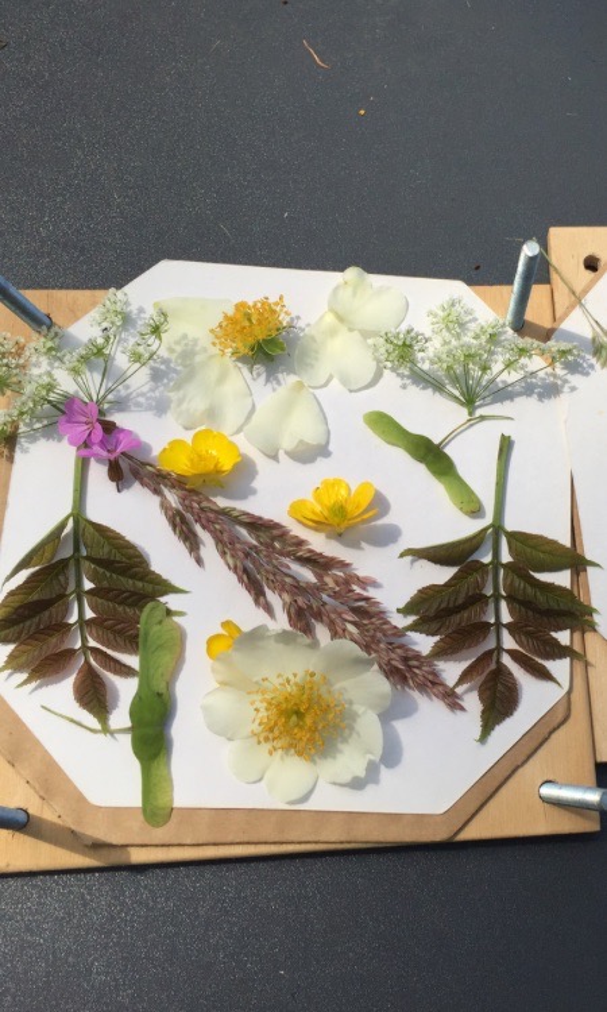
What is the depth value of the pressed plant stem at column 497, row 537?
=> I'd say 0.392 metres.
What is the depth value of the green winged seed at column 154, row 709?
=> I'd say 0.375 metres.
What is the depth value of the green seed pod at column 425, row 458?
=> I'd say 0.397 metres.
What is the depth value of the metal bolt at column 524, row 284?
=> I'd say 0.392 metres.
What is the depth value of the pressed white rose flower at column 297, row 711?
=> I'd say 0.373 metres.
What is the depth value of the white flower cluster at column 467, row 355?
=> I'd say 0.396 metres.
